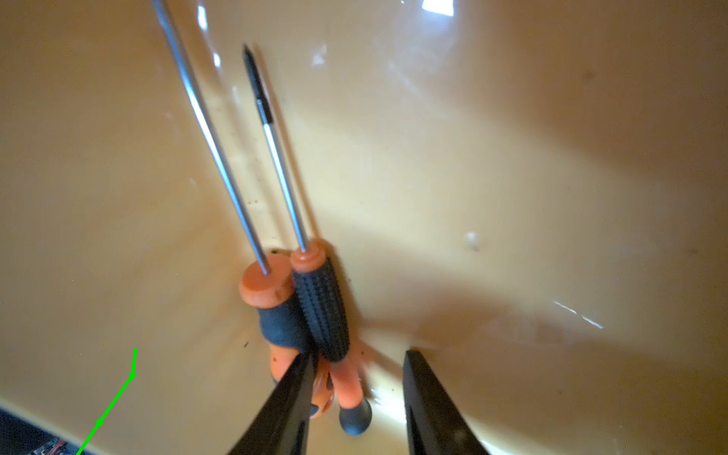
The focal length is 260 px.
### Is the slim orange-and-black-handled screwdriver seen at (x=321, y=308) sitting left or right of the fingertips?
left

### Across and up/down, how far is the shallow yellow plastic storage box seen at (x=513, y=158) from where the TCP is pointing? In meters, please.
right: 0.034 m, up: 0.075 m

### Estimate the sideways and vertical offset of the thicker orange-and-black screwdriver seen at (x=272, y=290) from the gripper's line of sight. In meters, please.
left: 0.030 m, up: 0.029 m

